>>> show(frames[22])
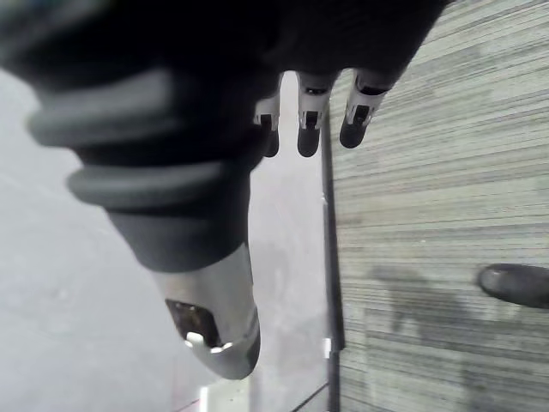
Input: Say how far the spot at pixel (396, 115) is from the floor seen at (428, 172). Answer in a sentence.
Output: The spot at pixel (396, 115) and the floor seen at (428, 172) are 168 mm apart.
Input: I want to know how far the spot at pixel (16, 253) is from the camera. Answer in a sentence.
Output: Seen from the camera, the spot at pixel (16, 253) lies at a depth of 193 mm.
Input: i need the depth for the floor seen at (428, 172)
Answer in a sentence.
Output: The floor seen at (428, 172) has a depth from the camera of 567 mm.
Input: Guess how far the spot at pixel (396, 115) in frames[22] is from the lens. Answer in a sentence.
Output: Looking through the camera, the spot at pixel (396, 115) in frames[22] is about 631 mm away.
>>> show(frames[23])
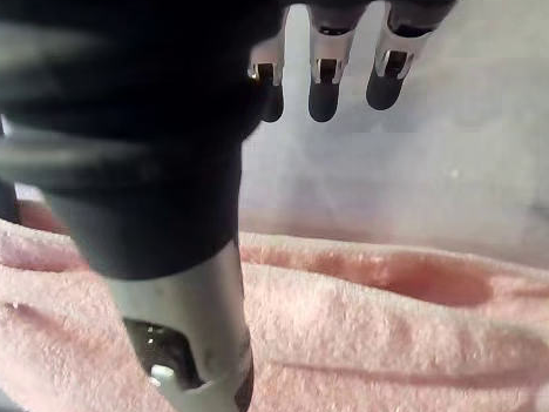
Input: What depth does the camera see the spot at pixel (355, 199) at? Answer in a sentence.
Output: The camera sees the spot at pixel (355, 199) at a depth of 213 mm.
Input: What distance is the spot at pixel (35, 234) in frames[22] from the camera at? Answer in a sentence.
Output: The spot at pixel (35, 234) in frames[22] sits 203 mm from the camera.
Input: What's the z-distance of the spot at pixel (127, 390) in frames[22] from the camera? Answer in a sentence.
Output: The camera's distance to the spot at pixel (127, 390) in frames[22] comes out to 246 mm.
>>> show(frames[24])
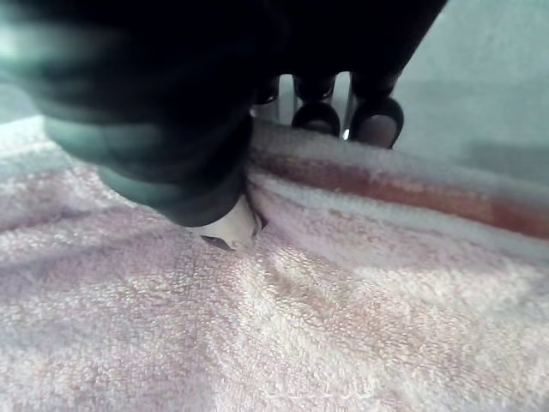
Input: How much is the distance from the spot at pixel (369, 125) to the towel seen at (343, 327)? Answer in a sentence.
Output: The vector from the spot at pixel (369, 125) to the towel seen at (343, 327) has a length of 84 mm.
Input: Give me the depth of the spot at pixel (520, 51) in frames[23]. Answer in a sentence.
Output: From where the picture was taken, the spot at pixel (520, 51) in frames[23] is about 174 mm away.
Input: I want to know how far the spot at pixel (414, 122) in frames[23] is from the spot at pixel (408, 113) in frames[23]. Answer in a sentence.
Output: From the spot at pixel (414, 122) in frames[23] to the spot at pixel (408, 113) in frames[23] it is 6 mm.
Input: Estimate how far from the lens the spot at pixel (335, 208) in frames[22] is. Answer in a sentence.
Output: The image puts the spot at pixel (335, 208) in frames[22] at a depth of 685 mm.
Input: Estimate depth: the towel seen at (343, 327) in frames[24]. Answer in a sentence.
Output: The towel seen at (343, 327) in frames[24] lies at roughly 109 mm from the camera.
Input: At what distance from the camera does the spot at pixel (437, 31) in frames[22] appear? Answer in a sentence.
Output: Seen from the camera, the spot at pixel (437, 31) in frames[22] lies at a depth of 603 mm.
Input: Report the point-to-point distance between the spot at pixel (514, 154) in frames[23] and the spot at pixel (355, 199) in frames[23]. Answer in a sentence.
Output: The vector from the spot at pixel (514, 154) in frames[23] to the spot at pixel (355, 199) in frames[23] has a length of 89 mm.
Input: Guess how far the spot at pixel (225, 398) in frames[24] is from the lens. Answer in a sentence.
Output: From the look of it, the spot at pixel (225, 398) in frames[24] is 109 mm from the camera.
